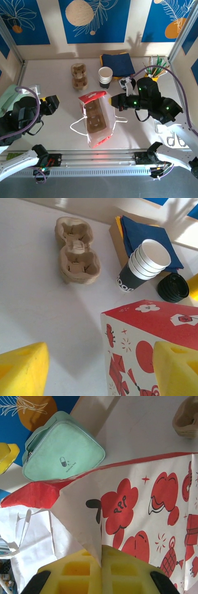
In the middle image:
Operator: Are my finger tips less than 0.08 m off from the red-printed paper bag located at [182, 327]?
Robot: No.
